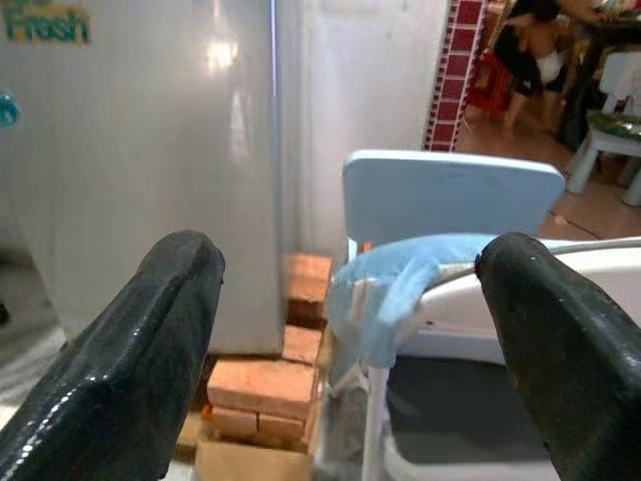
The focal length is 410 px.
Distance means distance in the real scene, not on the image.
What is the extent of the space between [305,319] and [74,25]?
76.3cm

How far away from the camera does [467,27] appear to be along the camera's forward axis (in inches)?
34.00

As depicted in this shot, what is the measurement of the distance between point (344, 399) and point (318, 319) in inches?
8.07

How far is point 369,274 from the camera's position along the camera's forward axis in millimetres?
370

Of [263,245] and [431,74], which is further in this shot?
[431,74]

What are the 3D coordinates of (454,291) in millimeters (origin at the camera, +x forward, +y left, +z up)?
(301, -99, -41)

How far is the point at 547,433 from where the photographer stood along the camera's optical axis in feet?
0.249

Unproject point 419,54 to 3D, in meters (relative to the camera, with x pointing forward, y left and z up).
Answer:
(0.924, -0.223, 0.413)

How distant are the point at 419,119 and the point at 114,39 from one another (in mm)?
693

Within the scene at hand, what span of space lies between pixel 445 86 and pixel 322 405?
810 mm

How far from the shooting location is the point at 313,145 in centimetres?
106.2

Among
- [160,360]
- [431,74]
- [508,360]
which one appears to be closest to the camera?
[160,360]

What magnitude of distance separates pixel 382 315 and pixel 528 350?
25.5cm

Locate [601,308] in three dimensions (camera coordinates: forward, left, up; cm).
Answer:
(6.8, -4.7, -1.2)

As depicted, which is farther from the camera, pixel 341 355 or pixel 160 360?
pixel 341 355

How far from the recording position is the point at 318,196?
44.85 inches

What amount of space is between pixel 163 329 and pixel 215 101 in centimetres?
54.3

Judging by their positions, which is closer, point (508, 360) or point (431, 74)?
point (508, 360)

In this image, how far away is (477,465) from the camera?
48.2cm

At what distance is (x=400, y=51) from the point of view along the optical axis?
924 millimetres

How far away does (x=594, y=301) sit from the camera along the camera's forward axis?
6.9cm

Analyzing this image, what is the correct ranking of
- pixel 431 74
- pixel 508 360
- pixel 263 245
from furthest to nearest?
pixel 431 74
pixel 263 245
pixel 508 360

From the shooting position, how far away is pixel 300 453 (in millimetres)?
816
